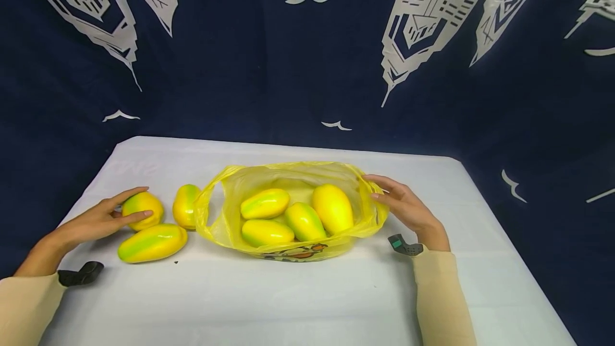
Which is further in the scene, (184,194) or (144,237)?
(184,194)

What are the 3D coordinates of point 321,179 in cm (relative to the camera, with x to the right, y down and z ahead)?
(5.1, 1.8, 58.3)

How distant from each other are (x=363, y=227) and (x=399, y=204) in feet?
0.260

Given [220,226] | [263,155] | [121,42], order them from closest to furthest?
[220,226], [121,42], [263,155]

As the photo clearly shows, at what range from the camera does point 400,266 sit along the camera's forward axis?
481 millimetres

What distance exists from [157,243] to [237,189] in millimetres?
174

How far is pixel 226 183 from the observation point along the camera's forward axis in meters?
0.421

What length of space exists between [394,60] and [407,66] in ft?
0.112

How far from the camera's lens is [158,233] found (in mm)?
416

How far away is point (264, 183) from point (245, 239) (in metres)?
0.163

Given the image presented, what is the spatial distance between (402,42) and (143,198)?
61.4 cm

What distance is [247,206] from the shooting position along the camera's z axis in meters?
0.479

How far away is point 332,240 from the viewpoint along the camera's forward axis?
0.426 metres

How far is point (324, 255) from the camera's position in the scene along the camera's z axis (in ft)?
1.525

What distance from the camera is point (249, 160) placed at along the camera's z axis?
652 mm

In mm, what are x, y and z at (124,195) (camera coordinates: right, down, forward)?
(-343, 47, 443)

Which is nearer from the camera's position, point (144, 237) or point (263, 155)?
point (144, 237)

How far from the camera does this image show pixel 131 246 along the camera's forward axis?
410 mm

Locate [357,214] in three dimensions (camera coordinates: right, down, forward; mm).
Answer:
(125, 101, 510)

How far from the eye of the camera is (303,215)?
0.476 meters

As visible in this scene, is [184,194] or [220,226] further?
[184,194]

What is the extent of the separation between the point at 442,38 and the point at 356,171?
0.322m

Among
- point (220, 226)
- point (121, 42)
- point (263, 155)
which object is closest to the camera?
point (220, 226)
